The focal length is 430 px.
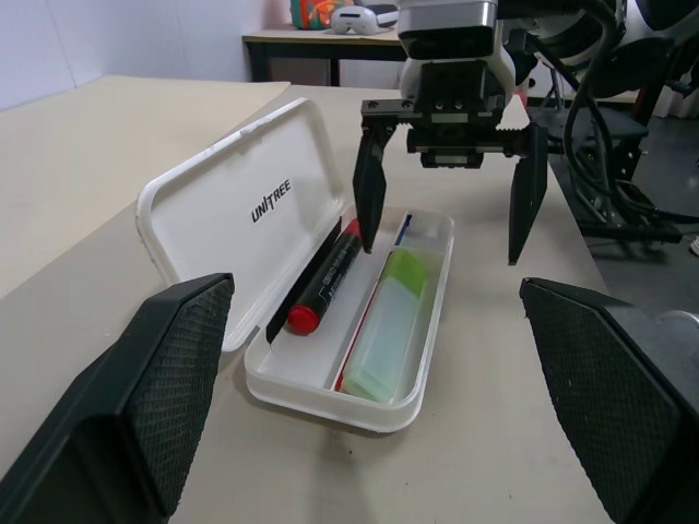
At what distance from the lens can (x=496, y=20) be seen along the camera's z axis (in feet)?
0.596

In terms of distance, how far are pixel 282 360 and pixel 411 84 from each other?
0.525 ft

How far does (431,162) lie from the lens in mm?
244

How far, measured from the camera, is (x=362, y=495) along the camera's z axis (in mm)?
163

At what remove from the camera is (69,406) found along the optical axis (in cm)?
5.7

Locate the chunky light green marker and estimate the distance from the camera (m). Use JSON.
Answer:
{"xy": [389, 320], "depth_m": 0.232}

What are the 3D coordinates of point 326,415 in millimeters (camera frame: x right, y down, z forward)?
(-10, 65, 187)

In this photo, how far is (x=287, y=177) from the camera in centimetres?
25.5

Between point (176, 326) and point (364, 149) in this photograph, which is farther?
point (364, 149)

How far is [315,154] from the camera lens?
0.948 ft

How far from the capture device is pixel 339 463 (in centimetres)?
17.5

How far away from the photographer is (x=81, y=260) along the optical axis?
31.2 centimetres

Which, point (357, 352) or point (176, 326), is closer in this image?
point (176, 326)

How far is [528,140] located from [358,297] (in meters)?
0.126

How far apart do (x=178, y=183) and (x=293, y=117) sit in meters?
0.116

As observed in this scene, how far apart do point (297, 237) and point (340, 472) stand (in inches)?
5.40

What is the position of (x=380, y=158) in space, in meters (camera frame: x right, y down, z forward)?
(0.018, -0.062, 0.252)

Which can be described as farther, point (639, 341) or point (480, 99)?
point (480, 99)
